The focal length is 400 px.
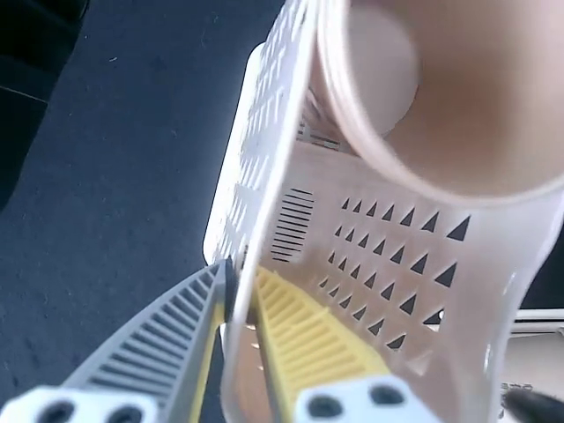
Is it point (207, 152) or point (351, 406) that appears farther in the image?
point (207, 152)

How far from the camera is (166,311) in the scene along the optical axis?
0.341 feet

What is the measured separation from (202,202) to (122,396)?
29.5 cm

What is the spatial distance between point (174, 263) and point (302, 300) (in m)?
0.28

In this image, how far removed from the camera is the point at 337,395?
0.245ft

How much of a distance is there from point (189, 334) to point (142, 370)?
0.049ft

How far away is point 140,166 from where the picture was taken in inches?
15.12

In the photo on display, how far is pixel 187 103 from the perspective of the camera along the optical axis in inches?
14.25

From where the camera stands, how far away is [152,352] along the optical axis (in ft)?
0.29

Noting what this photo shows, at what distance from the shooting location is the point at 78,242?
416 millimetres

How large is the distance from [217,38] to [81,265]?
264 mm

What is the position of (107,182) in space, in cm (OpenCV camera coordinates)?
(-16.3, -2.3, 39.8)

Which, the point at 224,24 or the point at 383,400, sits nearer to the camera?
the point at 383,400

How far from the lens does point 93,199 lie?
1.330ft

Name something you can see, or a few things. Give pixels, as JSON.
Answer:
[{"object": "basket", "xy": [370, 256]}]

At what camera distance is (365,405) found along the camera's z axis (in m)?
0.07

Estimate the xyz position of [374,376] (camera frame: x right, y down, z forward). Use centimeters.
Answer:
(2.1, 3.4, 8.0)

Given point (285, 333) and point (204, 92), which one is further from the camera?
point (204, 92)
